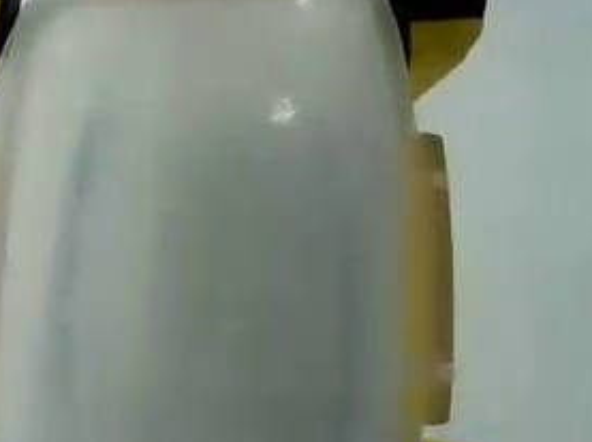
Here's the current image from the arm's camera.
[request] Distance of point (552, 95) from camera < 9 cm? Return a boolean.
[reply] False
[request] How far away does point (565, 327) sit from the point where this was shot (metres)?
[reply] 0.163 m
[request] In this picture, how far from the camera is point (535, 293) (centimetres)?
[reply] 16.5 cm
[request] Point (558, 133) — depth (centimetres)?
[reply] 18.4 cm
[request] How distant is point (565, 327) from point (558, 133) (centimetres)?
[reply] 8.5 cm
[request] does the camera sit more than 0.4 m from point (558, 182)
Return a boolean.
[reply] False
